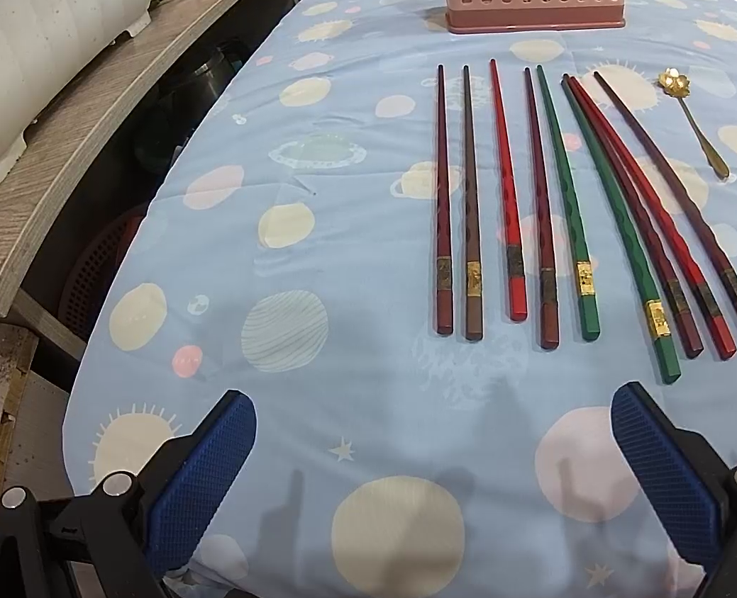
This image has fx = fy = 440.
[request] camera to the spot at pixel column 518, row 334 longer than camera to the spot at pixel column 530, row 496? Return a boolean.
[reply] true
[request] camera to the spot at pixel column 547, row 487 longer than camera to the spot at pixel column 413, row 271? Return a boolean.
[reply] false
[request] camera to the spot at pixel column 465, row 33 longer than camera to the spot at pixel column 198, row 499? Return a boolean.
[reply] true
[request] camera to the spot at pixel column 608, row 140 distance pls
No need to be exact. Write numbers in words.
[reply] two hundred thirty-four millimetres
[request] How long would a straight line from the spot at pixel column 198, row 499 to the spot at pixel column 518, row 334 be? No need to be exact. Write numbers in words.
[reply] one hundred forty-nine millimetres
